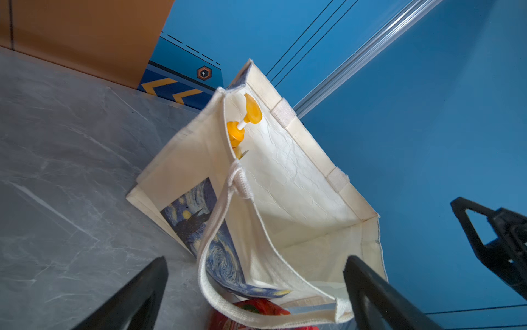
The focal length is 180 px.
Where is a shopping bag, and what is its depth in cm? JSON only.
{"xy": [271, 218], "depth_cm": 45.7}
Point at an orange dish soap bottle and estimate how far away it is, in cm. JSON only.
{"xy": [253, 117], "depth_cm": 26.8}
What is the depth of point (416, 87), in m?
0.59
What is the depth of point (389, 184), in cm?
62.2
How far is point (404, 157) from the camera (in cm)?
59.9
